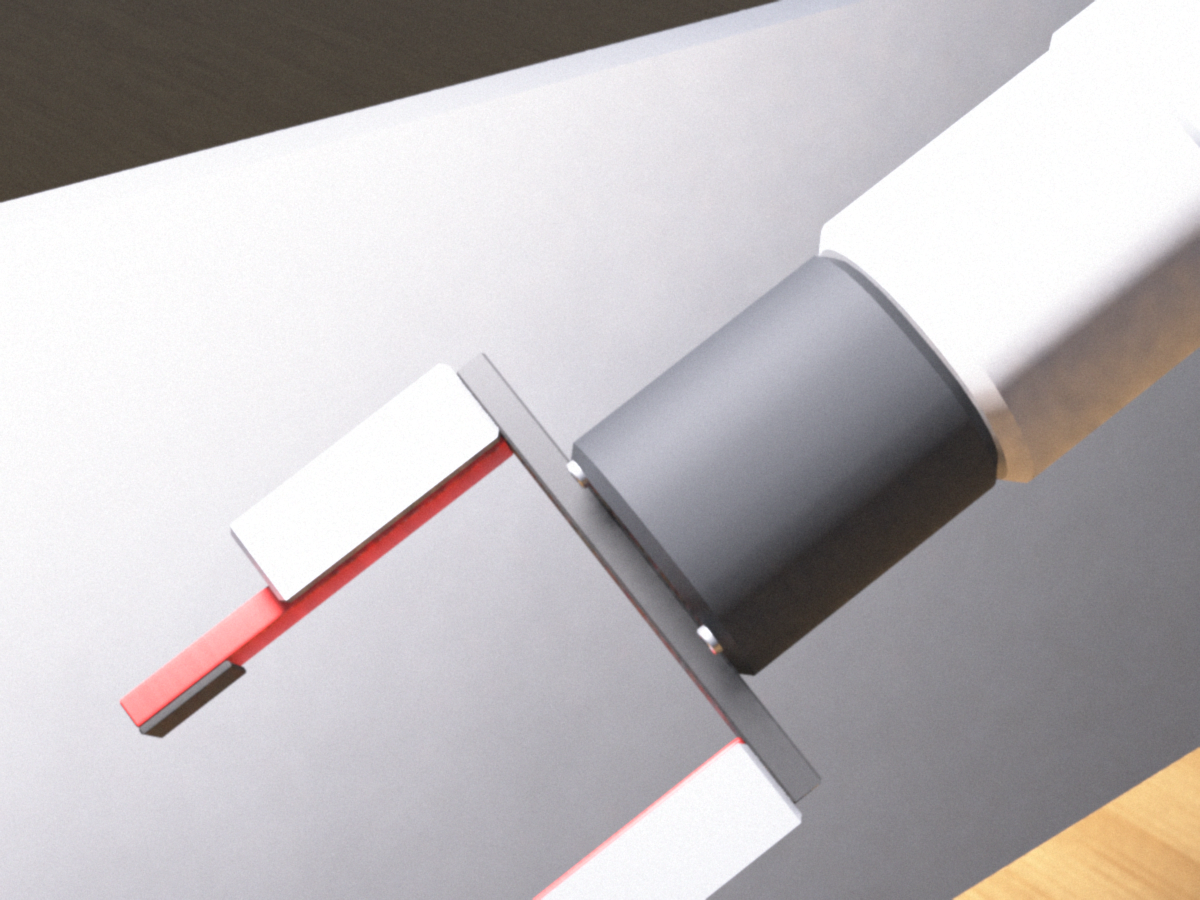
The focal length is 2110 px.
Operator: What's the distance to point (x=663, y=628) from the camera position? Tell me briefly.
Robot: Looks like 34.2 cm.
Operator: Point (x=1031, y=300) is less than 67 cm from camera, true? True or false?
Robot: true
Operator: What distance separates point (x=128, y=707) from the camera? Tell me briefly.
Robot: About 35.0 cm.
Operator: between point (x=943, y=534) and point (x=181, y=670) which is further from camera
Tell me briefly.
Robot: Looks like point (x=943, y=534).
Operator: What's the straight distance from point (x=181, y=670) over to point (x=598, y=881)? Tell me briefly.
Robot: It comes to 7.8 cm.
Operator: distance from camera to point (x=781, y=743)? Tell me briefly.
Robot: 33.7 cm from the camera.
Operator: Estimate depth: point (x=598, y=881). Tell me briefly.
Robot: The camera is 33.6 cm from point (x=598, y=881).
